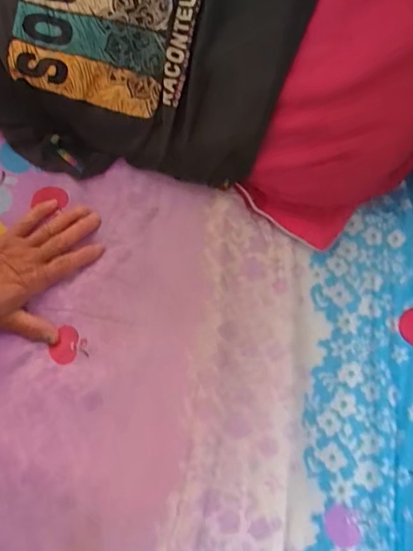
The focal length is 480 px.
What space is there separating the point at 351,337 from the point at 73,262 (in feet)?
1.024

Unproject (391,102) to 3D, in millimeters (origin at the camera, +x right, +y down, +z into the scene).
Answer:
(180, -171, 472)

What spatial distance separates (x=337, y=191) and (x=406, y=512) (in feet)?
1.026

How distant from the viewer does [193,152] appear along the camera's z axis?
1.702 ft

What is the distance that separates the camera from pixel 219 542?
1.528 feet

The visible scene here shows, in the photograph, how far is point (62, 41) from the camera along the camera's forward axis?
0.501m

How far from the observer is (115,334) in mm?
516

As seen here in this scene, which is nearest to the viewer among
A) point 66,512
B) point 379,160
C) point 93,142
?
point 66,512

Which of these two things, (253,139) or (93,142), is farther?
(93,142)

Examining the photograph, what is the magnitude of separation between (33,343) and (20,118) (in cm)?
26.6

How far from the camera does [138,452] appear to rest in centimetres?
47.5

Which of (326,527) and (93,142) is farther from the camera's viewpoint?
(93,142)

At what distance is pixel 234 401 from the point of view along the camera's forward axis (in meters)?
0.503

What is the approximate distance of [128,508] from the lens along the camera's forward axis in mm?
459

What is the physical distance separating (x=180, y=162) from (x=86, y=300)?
0.611 ft

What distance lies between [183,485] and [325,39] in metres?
0.455

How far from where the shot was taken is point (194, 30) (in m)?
0.494

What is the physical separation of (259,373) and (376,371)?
11.9cm

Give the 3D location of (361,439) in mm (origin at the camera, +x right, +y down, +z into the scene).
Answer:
(150, 158, 506)

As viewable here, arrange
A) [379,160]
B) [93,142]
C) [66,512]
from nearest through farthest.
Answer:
1. [66,512]
2. [379,160]
3. [93,142]

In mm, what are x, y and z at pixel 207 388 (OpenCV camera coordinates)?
(-1, 112, 501)

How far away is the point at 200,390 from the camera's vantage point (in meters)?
0.499

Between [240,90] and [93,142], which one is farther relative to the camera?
[93,142]
